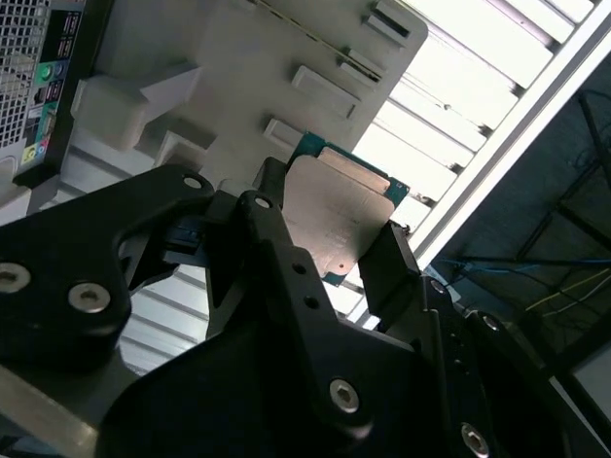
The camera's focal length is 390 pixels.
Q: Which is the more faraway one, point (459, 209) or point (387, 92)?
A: point (459, 209)
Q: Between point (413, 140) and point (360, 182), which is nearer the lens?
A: point (360, 182)
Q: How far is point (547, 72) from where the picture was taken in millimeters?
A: about 309mm
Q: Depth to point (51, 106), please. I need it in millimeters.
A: about 297mm
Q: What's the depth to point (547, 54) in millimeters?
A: about 305mm
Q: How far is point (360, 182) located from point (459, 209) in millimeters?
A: about 262mm
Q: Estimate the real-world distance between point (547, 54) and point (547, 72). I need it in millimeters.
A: about 13mm
